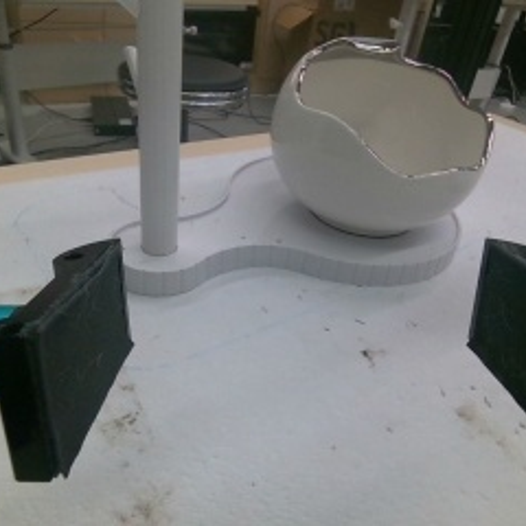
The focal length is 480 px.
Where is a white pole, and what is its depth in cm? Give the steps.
Location: (156, 71)
Opposite edges: (138, 127), (177, 128)
Size in the image = √((177 - 138)² + (128 - 127)²) = 39 px
Real size ≈ 1.9 cm
Distance from the camera = focal length × real size / size in the image = 480 × 1.9 / 39 = 23.4 cm
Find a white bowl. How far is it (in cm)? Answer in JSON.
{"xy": [380, 134], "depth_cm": 35.0}
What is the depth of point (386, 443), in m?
0.197
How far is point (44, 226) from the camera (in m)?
0.299
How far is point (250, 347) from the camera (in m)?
0.234
